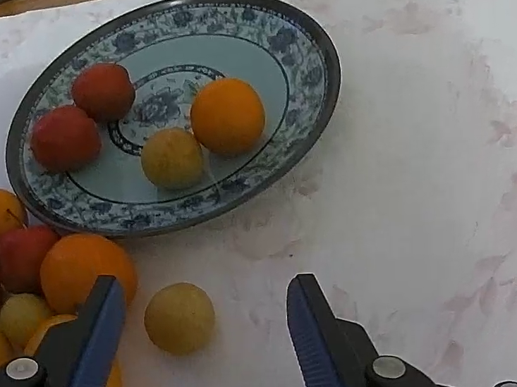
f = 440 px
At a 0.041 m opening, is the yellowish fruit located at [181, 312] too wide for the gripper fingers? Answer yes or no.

no

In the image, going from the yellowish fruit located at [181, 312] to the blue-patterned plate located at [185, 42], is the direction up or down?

up

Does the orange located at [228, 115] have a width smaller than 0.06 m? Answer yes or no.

yes

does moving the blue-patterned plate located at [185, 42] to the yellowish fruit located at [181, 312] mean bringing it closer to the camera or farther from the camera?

closer

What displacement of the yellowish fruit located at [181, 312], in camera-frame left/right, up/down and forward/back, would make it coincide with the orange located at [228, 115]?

right by 0.017 m, then up by 0.068 m, then forward by 0.037 m

